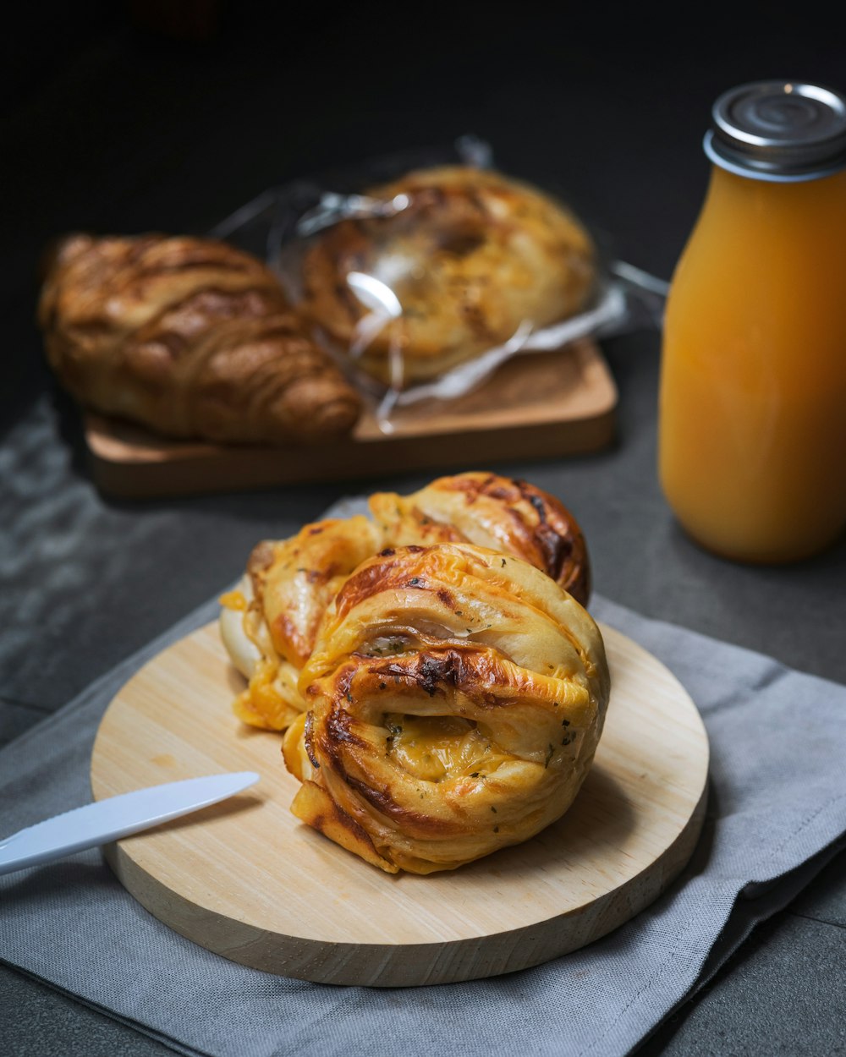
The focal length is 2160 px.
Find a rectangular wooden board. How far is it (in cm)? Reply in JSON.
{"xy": [414, 438], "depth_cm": 85.9}
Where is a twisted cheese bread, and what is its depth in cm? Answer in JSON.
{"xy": [347, 542], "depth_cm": 68.1}
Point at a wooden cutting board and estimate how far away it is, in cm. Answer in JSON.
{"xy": [358, 903], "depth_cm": 62.0}
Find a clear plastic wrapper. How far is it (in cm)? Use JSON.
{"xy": [439, 271], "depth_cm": 88.8}
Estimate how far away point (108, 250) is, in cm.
88.1
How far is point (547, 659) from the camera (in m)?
0.611
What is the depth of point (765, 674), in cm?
72.3
